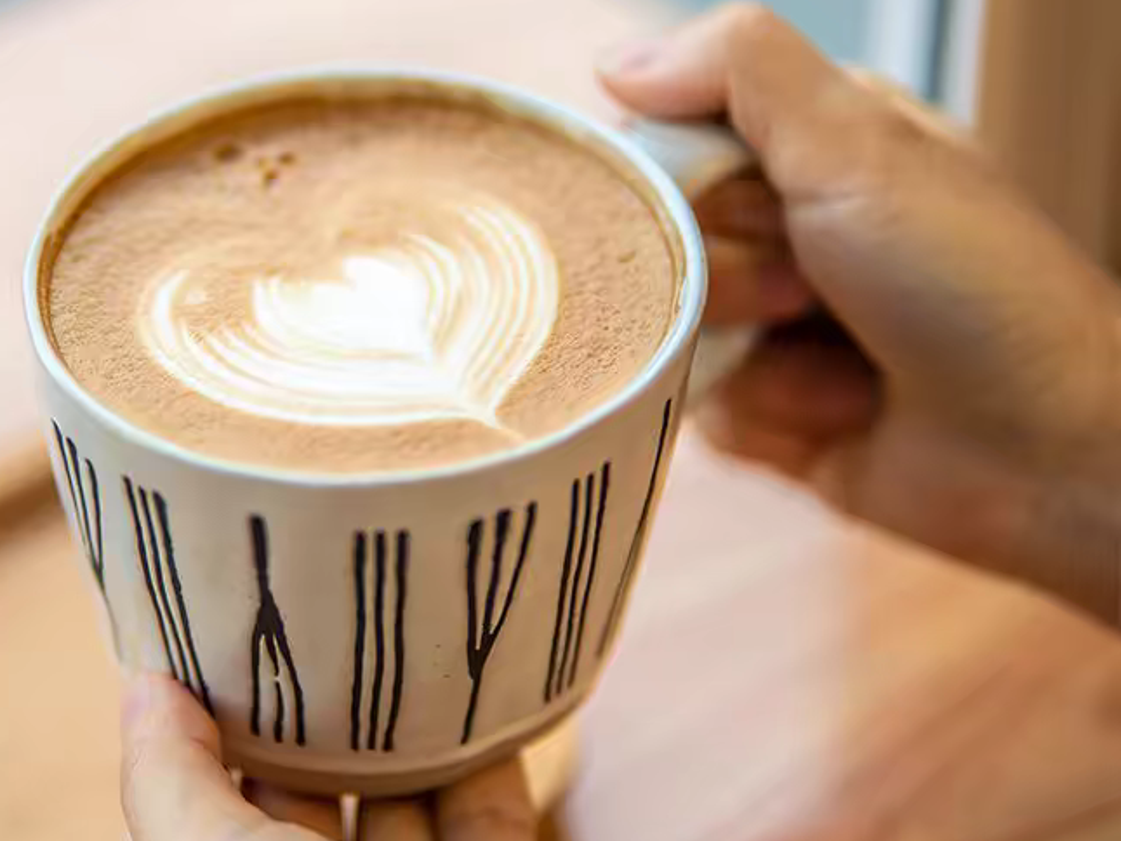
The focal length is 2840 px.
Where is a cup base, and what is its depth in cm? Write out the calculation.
Position in the image: (430, 774)
Edge pixels: (245, 774), (572, 756)
Size in pixels = √((572 - 245)² + (774 - 756)²) = 327 px
True size ≈ 4.7 cm
Distance from the camera = focal length × true size / size in pixels = 2840 × 4.7 / 327 = 40.8 cm
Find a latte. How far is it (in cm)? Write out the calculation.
Position in the image: (358, 285)
Edge pixels: (46, 296), (676, 275)
Size in pixels = √((676 - 46)² + (296 - 275)²) = 630 px
True size ≈ 8.8 cm
Distance from the camera = focal length × true size / size in pixels = 2840 × 8.8 / 630 = 39.7 cm
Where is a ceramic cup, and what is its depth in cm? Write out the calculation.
Position in the image: (379, 555)
Edge pixels: (129, 664), (739, 158)
Size in pixels = √((739 - 129)² + (664 - 158)²) = 793 px
True size ≈ 10.3 cm
Distance from the camera = focal length × true size / size in pixels = 2840 × 10.3 / 793 = 36.9 cm
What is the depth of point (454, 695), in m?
0.38
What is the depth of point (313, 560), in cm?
35.8
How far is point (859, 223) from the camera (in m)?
0.44
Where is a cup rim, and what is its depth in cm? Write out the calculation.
Position in the image: (398, 79)
Edge pixels: (28, 266), (701, 240)
Size in pixels = √((701 - 28)² + (266 - 240)²) = 674 px
True size ≈ 9.6 cm
Distance from the camera = focal length × true size / size in pixels = 2840 × 9.6 / 674 = 40.5 cm
